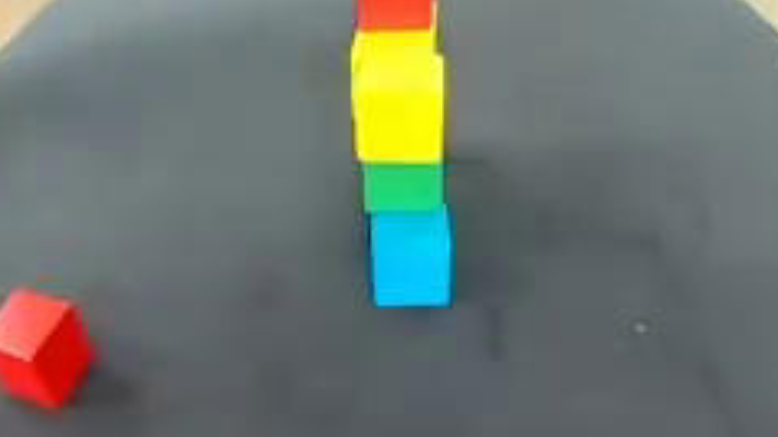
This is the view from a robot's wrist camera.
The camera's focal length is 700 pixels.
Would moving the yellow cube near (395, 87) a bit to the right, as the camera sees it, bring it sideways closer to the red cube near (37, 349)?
No
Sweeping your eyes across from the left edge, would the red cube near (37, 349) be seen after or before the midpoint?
Before
